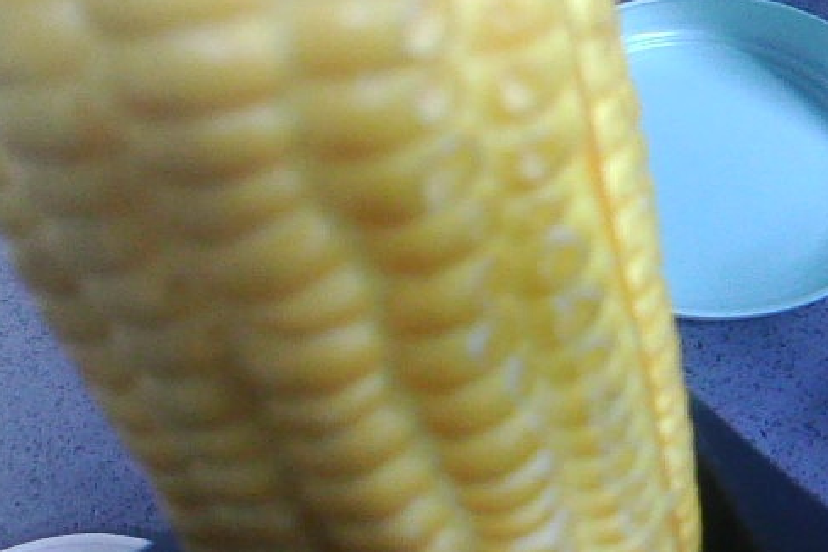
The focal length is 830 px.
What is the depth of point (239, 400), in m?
0.06
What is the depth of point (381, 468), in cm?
6.4
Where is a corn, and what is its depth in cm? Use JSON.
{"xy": [309, 151], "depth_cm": 5.2}
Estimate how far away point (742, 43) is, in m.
0.43
